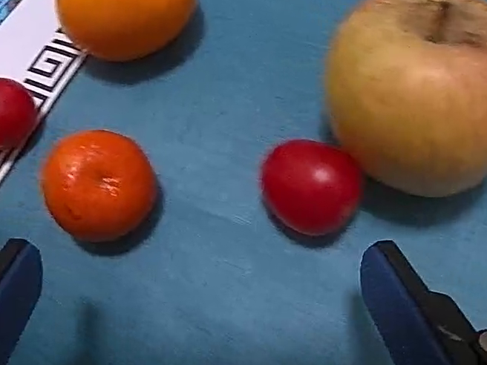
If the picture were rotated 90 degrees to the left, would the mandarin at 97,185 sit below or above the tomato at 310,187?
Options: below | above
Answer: below
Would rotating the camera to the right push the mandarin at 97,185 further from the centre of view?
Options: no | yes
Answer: yes
